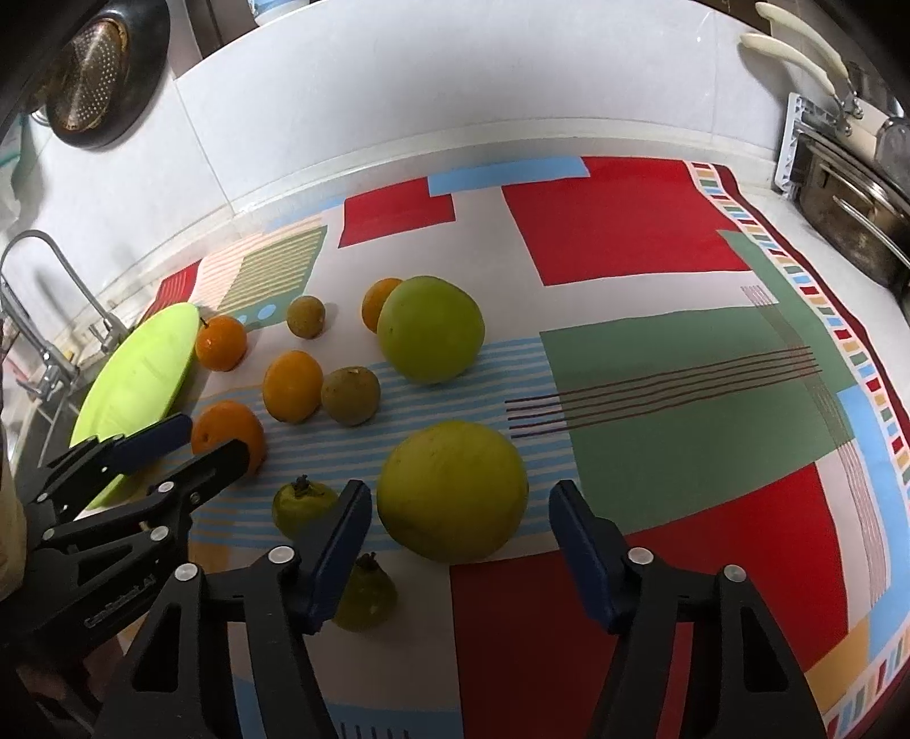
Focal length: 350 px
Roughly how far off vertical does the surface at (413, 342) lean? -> Around 33°
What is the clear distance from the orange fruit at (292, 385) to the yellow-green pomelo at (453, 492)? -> Around 3 inches
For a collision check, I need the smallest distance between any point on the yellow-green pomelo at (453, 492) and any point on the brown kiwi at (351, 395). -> Around 2 inches
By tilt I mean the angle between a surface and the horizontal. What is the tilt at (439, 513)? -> Around 35°
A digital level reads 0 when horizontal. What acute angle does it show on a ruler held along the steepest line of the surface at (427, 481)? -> Around 15°
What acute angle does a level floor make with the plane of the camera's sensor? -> Around 39°
